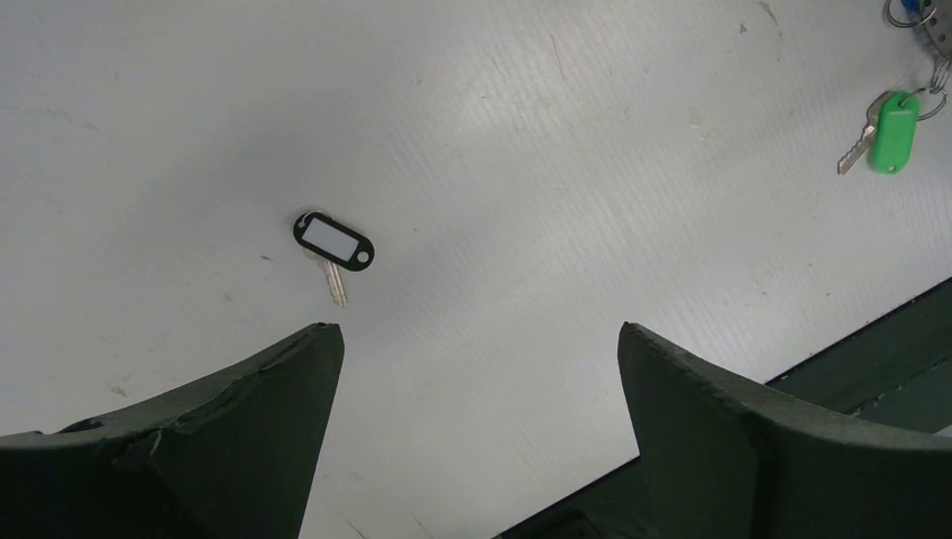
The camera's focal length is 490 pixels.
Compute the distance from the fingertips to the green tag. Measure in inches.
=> 12.0 inches.
